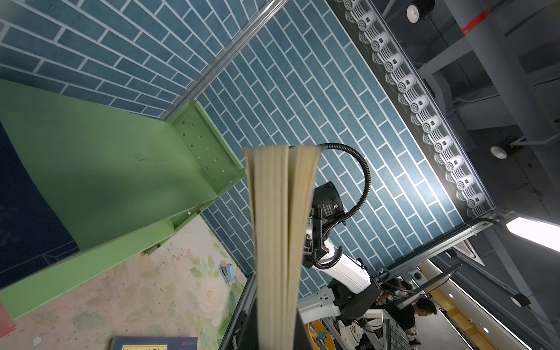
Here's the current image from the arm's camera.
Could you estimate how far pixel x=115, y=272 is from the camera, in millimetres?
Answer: ~454 mm
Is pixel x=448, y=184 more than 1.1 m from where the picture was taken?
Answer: no
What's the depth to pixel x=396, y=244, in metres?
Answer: ~0.798 m
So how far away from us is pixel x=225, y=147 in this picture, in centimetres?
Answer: ~43.5 cm
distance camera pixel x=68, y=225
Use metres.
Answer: ~0.186 m
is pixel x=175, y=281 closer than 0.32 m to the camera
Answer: no
